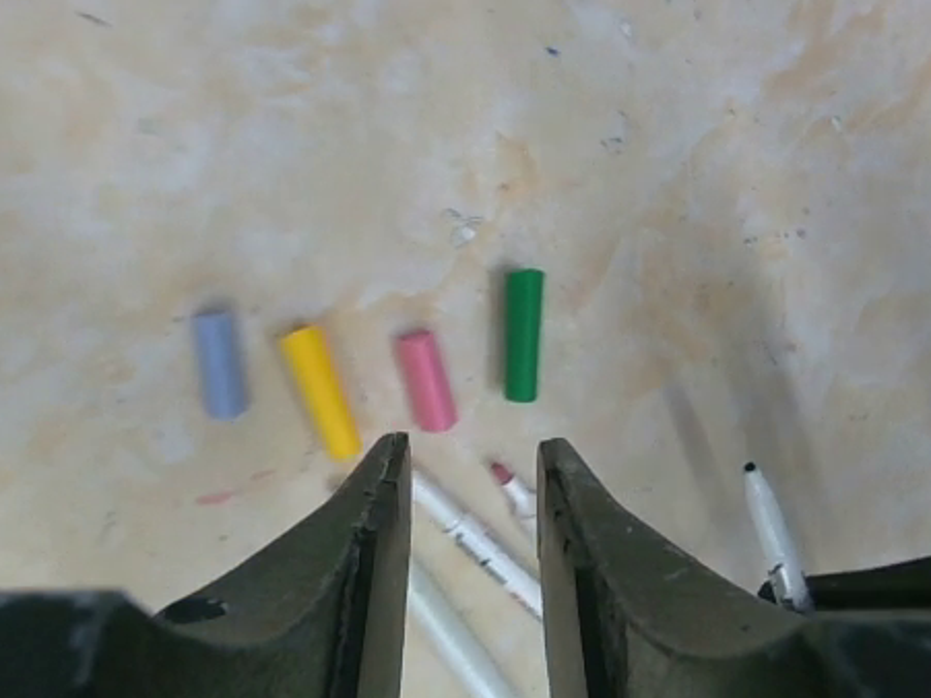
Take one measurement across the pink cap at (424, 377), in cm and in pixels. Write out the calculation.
Physical span: about 3.1 cm
Edges: (413, 334), (439, 429)
Span in the image = sqrt((439 - 413)^2 + (429 - 334)^2) = 98 px
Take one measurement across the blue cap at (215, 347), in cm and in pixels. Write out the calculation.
Physical span: about 3.2 cm
Edges: (209, 308), (227, 418)
Span in the image = sqrt((227 - 209)^2 + (418 - 308)^2) = 111 px
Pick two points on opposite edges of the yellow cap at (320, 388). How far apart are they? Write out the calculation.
Physical span: about 4.2 cm
Edges: (297, 329), (348, 458)
Span in the image = sqrt((348 - 297)^2 + (458 - 329)^2) = 139 px
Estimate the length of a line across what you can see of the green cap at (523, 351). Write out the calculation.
Physical span: about 4.1 cm
Edges: (522, 401), (525, 269)
Span in the image = sqrt((525 - 522)^2 + (401 - 269)^2) = 132 px
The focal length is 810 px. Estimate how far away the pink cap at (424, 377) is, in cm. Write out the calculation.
Depth = focal length * physical span / span in the image = 810 * 3.1 / 98 = 25.6 cm
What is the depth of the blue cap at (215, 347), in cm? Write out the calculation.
Depth = focal length * physical span / span in the image = 810 * 3.2 / 111 = 23.4 cm
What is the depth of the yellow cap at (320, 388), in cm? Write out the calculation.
Depth = focal length * physical span / span in the image = 810 * 4.2 / 139 = 24.5 cm
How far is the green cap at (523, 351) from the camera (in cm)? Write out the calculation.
Depth = focal length * physical span / span in the image = 810 * 4.1 / 132 = 25.2 cm
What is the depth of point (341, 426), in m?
0.242
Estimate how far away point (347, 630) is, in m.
0.078
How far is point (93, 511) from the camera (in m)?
0.240
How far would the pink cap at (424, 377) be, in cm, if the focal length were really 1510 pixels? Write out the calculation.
Depth = focal length * physical span / span in the image = 1510 * 3.1 / 98 = 47.8 cm
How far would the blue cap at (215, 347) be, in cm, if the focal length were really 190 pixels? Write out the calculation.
Depth = focal length * physical span / span in the image = 190 * 3.2 / 111 = 5.5 cm
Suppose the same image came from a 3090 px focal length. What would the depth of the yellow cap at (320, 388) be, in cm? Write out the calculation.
Depth = focal length * physical span / span in the image = 3090 * 4.2 / 139 = 93.4 cm
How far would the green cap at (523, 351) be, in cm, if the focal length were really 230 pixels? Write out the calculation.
Depth = focal length * physical span / span in the image = 230 * 4.1 / 132 = 7.1 cm
